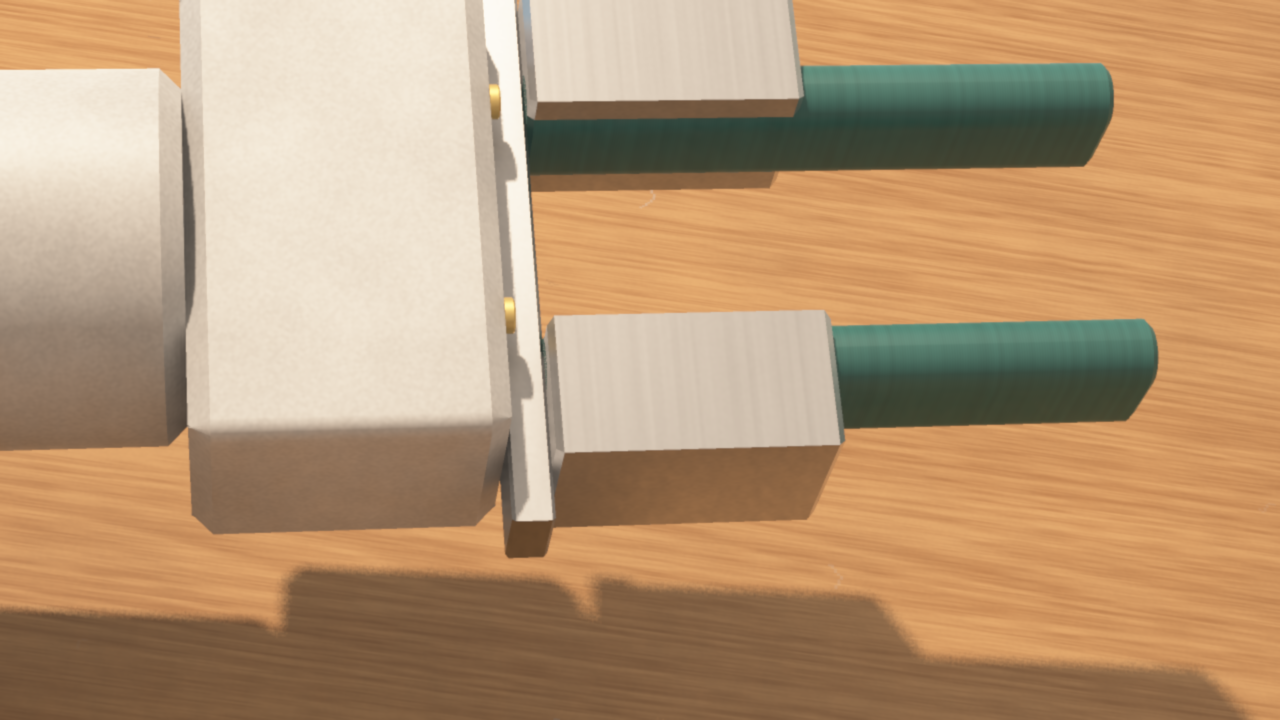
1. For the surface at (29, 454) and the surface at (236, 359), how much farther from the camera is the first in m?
0.105
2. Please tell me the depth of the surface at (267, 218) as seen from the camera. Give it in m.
0.409
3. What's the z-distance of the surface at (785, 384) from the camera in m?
0.412
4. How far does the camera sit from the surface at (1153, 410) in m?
0.565
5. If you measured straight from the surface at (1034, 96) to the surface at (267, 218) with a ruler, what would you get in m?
0.116
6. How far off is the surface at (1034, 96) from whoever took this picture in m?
0.442
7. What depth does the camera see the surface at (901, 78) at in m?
0.440
